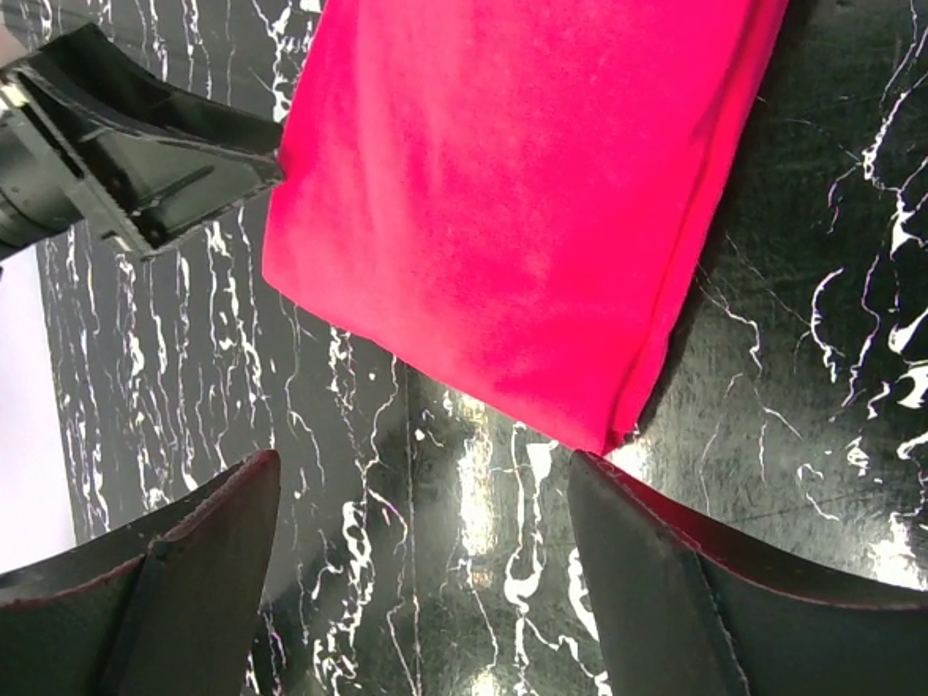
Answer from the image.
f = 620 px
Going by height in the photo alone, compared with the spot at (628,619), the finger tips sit higher.
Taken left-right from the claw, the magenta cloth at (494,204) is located 3.1cm right.
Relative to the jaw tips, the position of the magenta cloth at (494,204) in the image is higher.
